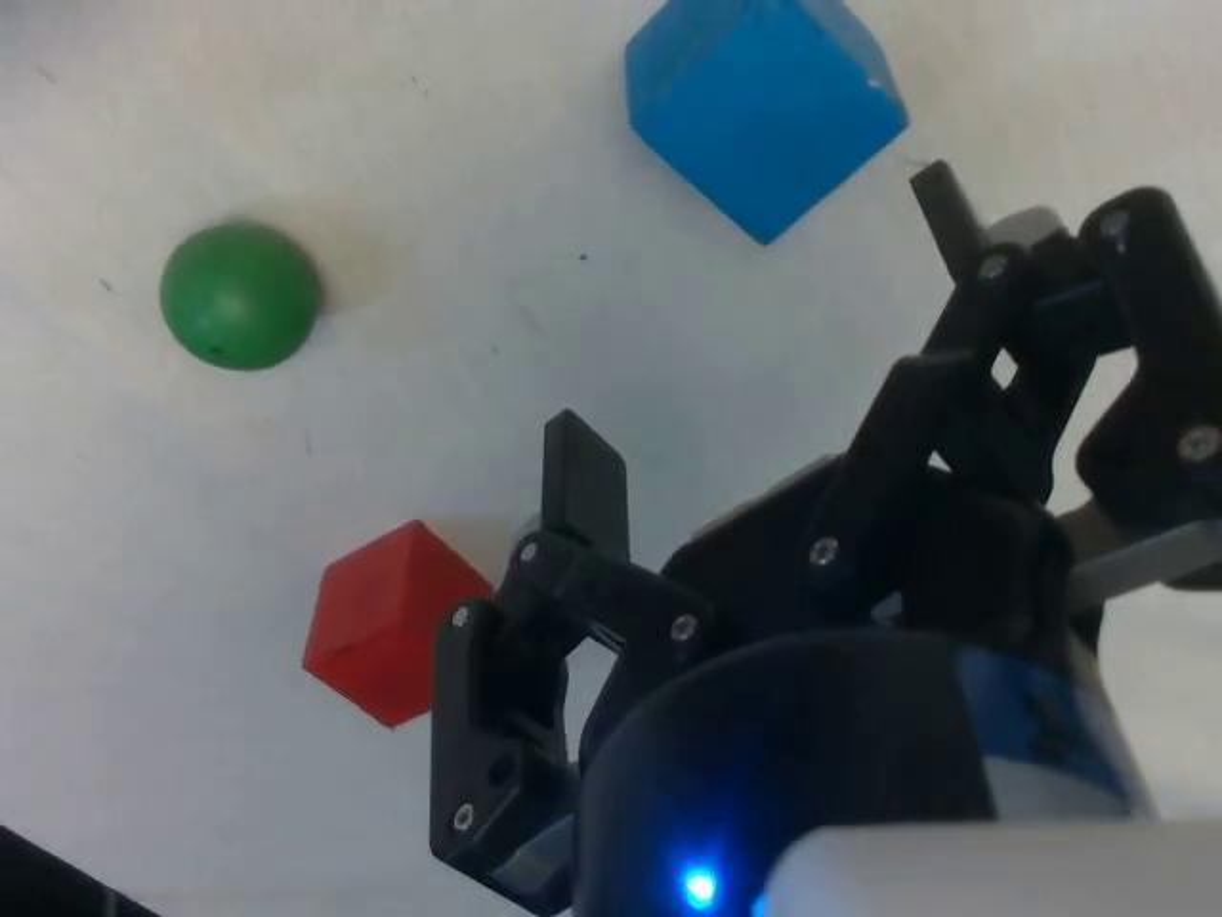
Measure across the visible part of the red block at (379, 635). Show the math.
Actual size: about 6.8 cm
Endpoints: (347, 696), (432, 536)
Size in pixels = sqrt((432 - 347)^2 + (696 - 536)^2) = 181 px
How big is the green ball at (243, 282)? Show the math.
Actual size: about 4.4 cm
Endpoints: (216, 365), (262, 226)
Size in pixels = sqrt((262 - 216)^2 + (365 - 226)^2) = 146 px
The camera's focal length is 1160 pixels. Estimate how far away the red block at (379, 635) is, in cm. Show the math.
Distance from the camera = focal length * actual size / size in pixels = 1160 * 6.8 / 181 = 43.6 cm
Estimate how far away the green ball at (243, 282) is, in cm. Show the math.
Distance from the camera = focal length * actual size / size in pixels = 1160 * 4.4 / 146 = 35.0 cm
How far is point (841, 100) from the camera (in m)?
0.28
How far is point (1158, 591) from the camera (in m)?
0.48
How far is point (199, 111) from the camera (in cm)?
33.5
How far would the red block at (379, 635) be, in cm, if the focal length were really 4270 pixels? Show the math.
Distance from the camera = focal length * actual size / size in pixels = 4270 * 6.8 / 181 = 160.4 cm
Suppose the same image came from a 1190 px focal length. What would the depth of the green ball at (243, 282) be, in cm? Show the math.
Distance from the camera = focal length * actual size / size in pixels = 1190 * 4.4 / 146 = 35.9 cm
